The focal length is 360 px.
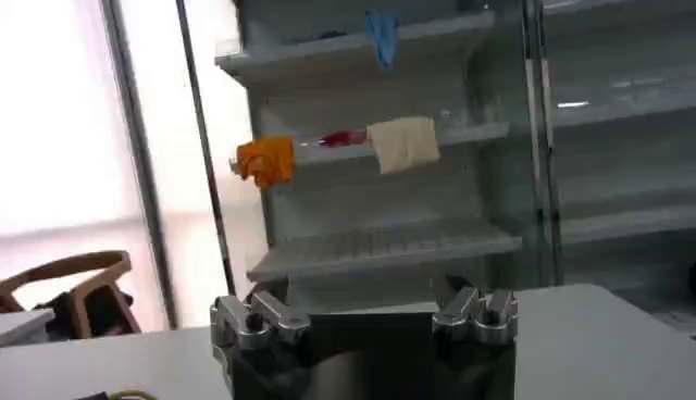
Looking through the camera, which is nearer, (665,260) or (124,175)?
(665,260)

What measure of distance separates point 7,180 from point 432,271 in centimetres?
226.7

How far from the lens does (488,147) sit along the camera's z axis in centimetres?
138.6

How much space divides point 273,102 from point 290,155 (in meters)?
0.493

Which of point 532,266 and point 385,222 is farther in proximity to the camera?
point 385,222

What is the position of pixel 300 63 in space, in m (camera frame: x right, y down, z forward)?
(-0.176, -0.488, 1.225)

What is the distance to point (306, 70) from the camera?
1321 millimetres

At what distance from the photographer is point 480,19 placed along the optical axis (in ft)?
3.646

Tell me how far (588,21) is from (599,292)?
1118mm

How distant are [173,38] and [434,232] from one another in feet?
5.040

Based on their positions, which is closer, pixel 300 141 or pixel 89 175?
pixel 300 141

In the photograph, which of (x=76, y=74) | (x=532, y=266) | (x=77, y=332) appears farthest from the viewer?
(x=76, y=74)

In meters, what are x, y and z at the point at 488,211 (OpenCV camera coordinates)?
(0.552, 0.018, 1.452)

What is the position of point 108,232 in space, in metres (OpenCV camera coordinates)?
(-1.311, 0.135, 1.918)

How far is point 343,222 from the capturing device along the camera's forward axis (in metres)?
1.549

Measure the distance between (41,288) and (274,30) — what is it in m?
1.720

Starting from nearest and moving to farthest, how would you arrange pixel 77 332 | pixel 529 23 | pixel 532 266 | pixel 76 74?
1. pixel 529 23
2. pixel 532 266
3. pixel 77 332
4. pixel 76 74

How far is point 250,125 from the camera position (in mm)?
1720

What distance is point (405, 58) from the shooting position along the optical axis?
1352 mm

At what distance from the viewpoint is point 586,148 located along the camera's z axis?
142.7 centimetres

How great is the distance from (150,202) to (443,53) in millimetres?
1572

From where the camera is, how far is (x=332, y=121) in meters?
1.529

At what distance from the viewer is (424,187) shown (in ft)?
4.932
